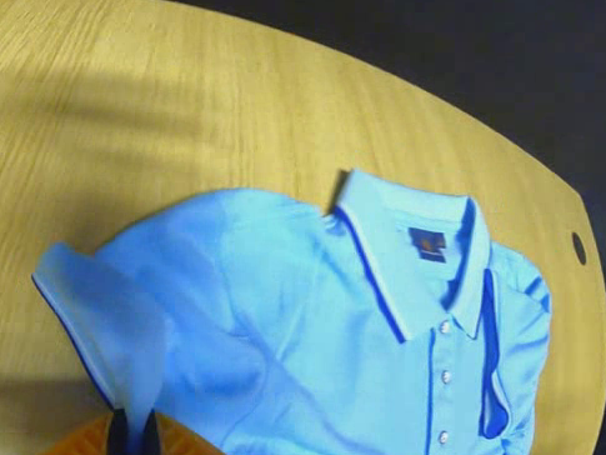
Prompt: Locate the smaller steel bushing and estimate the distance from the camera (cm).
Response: No smaller steel bushing visible

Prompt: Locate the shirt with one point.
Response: (322, 356)

